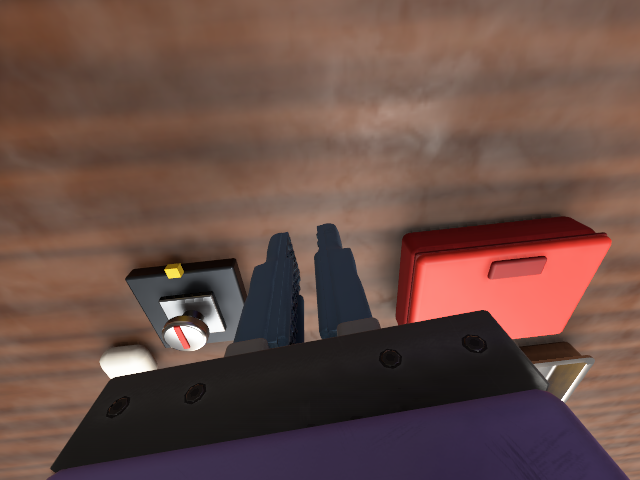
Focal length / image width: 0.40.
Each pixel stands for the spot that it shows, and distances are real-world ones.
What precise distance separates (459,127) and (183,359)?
42.1 cm

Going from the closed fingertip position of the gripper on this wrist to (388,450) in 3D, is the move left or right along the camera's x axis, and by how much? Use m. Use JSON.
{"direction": "right", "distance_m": 0.018}

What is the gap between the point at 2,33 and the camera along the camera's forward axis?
18.3cm

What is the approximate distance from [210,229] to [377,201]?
0.167 meters

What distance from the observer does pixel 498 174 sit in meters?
0.260

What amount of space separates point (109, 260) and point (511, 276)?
0.393 m

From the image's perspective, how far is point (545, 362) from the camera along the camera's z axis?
14.55 inches

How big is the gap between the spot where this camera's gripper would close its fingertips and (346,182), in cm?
12.1

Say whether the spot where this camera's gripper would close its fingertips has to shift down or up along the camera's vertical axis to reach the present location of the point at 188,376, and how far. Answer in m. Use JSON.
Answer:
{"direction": "down", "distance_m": 0.027}

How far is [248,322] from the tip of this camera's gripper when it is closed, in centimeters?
6.9

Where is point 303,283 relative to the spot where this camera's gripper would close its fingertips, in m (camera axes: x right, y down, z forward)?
(-0.012, 0.045, 0.160)

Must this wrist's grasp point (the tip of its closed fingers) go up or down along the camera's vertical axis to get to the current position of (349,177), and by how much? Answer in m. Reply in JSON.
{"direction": "up", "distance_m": 0.063}

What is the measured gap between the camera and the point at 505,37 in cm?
20.4

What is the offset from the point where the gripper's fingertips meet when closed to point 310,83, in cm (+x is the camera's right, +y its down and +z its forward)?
(0.0, -12.7, 5.7)

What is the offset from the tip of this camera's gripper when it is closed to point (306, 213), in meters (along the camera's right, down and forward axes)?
(-0.006, -0.032, 0.114)

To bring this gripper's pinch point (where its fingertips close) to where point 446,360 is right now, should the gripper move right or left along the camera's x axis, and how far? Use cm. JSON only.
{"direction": "right", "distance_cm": 3.3}

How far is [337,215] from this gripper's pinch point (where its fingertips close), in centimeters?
12.4

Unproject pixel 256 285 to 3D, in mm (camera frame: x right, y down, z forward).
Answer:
(-25, 18, 108)

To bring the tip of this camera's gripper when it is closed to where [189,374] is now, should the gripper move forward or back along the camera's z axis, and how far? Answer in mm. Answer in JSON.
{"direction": "back", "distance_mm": 89}

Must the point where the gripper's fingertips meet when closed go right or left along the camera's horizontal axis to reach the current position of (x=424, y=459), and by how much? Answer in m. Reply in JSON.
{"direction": "right", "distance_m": 0.023}
